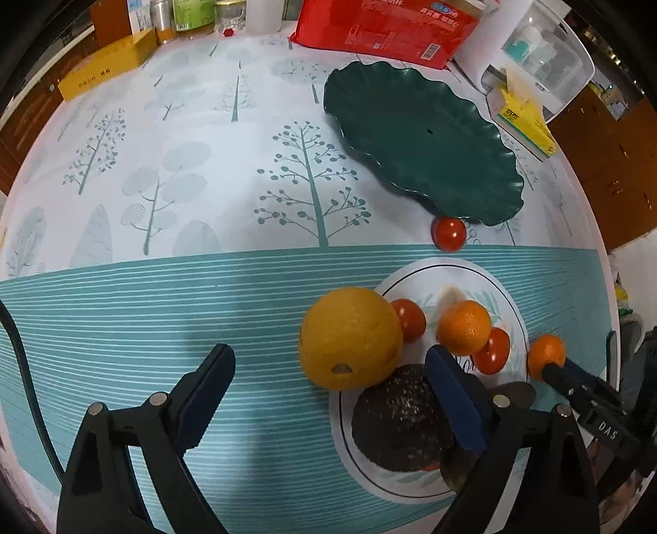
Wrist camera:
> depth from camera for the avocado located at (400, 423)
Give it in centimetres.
About 9.7 cm
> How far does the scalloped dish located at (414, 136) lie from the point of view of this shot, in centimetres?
About 21.5 cm
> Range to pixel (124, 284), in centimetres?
About 13.5 cm
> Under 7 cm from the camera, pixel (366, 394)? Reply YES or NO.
NO
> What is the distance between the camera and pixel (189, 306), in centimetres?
About 14.2 cm
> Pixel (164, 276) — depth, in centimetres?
About 14.3 cm
